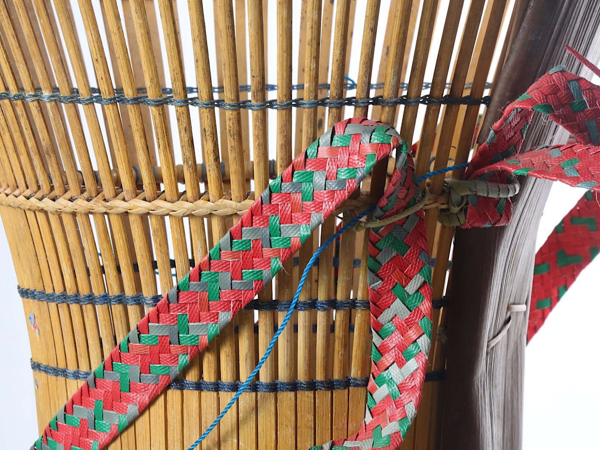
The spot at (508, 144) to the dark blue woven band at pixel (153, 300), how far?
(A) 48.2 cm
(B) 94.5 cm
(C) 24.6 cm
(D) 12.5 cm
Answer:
C
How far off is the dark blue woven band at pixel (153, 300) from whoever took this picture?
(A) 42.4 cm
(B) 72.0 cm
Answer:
B
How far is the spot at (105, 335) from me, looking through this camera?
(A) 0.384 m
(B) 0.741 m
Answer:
B
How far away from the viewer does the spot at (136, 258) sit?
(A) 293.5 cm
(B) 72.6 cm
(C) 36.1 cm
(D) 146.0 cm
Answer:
B
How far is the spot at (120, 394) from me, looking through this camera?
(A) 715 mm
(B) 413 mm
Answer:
A
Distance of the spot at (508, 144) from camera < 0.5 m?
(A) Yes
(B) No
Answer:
B
